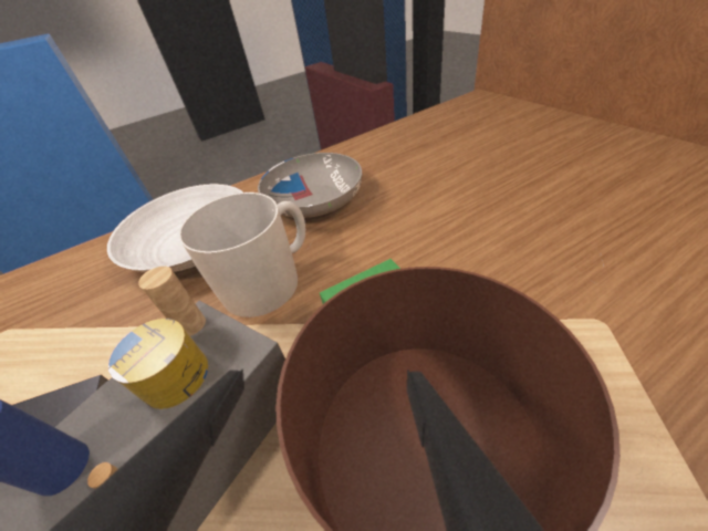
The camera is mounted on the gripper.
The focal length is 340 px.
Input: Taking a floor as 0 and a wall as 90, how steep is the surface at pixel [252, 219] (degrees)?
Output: about 89°
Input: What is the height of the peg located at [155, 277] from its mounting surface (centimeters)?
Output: about 5 centimeters
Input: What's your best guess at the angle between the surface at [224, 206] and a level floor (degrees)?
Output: about 90°
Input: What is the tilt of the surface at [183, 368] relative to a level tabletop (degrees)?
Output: about 90°
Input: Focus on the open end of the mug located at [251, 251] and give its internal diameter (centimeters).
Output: about 9 centimeters
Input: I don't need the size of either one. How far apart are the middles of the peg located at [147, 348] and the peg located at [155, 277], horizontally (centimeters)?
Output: about 4 centimeters
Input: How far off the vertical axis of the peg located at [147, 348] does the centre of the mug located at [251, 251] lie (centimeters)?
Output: about 15 centimeters
